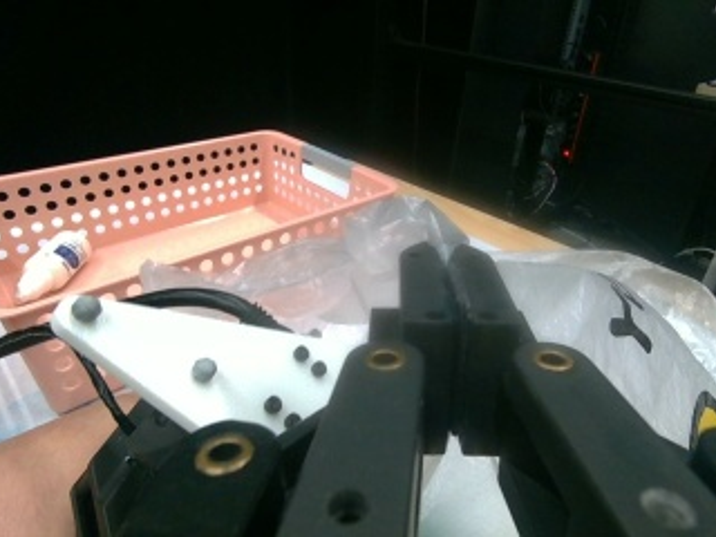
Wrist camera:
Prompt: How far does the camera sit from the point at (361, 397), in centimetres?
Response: I'd estimate 6.5 centimetres.

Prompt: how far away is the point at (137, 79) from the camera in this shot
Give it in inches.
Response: 45.2 inches, roughly.

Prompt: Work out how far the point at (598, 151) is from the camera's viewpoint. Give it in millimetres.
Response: Depth: 1833 millimetres.

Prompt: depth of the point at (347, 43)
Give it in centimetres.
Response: Somewhere near 146.6 centimetres.

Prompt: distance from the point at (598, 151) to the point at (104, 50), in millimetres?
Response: It comes to 1666 millimetres.

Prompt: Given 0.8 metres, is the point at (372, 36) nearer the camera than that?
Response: no

